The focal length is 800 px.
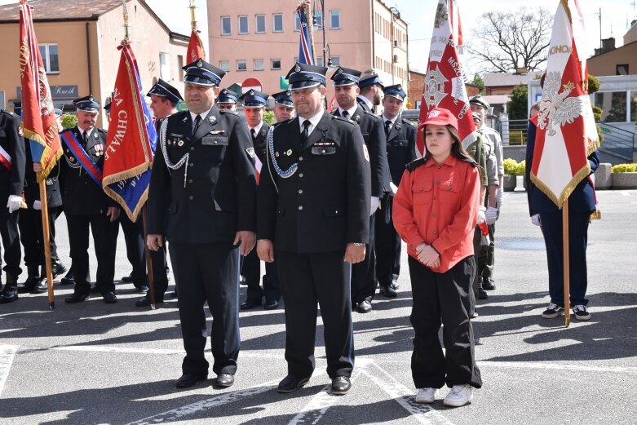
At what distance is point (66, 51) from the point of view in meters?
46.3

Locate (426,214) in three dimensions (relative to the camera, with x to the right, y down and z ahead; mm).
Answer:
(709, 11, 5246)

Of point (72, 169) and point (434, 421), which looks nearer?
point (434, 421)

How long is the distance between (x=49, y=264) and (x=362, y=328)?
342 centimetres

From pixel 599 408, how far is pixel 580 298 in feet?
8.60

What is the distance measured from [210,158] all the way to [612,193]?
54.7 feet

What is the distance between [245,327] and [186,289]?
70.1 inches

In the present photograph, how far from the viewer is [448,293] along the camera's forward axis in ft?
17.0

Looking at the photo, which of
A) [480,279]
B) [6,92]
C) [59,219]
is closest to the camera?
[480,279]

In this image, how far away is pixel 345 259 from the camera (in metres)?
5.52

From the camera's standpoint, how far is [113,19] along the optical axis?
4806 cm

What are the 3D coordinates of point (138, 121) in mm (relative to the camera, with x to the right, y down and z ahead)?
(-1940, -983, 8641)

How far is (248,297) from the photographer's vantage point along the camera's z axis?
848cm

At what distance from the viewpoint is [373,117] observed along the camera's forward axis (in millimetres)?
7910

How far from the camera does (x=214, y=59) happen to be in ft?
235

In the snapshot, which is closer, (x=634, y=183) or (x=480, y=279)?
(x=480, y=279)

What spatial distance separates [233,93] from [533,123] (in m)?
3.45

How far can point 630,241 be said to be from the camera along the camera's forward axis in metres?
12.3

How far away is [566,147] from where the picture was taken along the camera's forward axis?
732 centimetres

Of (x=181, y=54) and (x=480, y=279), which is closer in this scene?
(x=480, y=279)

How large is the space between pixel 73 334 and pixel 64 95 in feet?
137

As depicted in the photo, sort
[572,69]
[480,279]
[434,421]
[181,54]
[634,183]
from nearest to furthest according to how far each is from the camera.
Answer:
[434,421], [572,69], [480,279], [634,183], [181,54]

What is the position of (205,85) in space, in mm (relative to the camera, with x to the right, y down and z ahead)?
(-822, -929, 5863)
